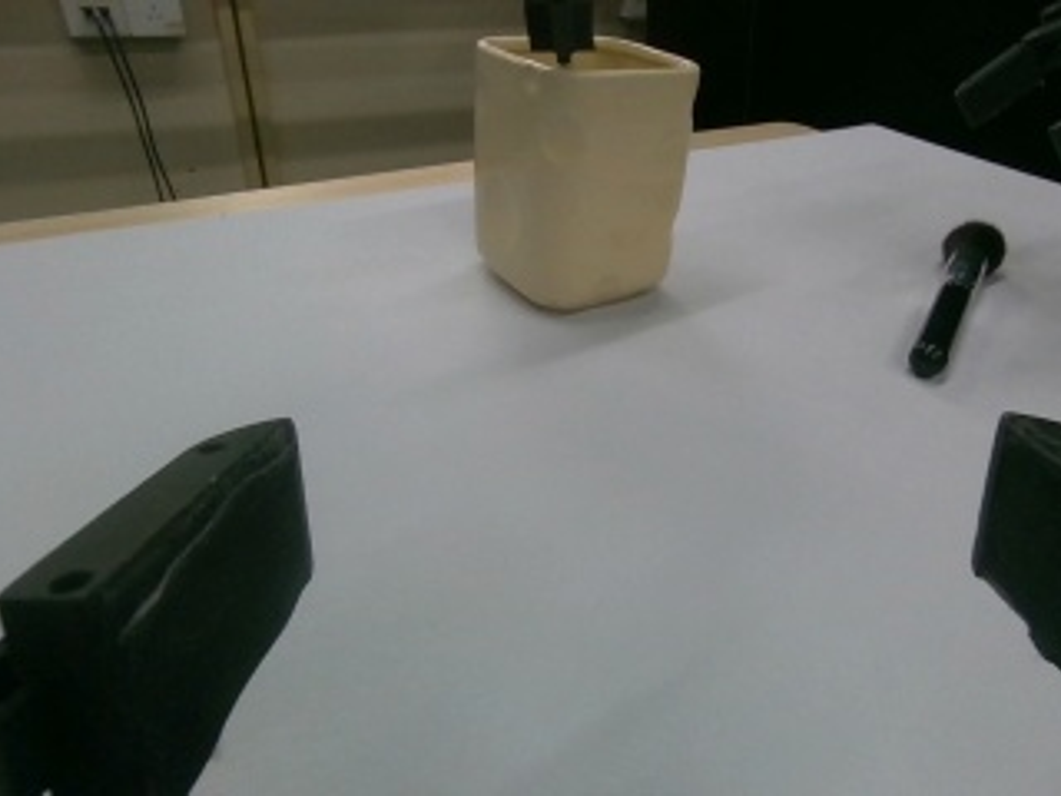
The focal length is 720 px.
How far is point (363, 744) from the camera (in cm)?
16.7
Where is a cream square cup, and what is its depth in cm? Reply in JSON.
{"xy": [581, 140], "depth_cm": 29.1}
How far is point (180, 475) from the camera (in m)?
0.077
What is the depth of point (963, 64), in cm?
110.3
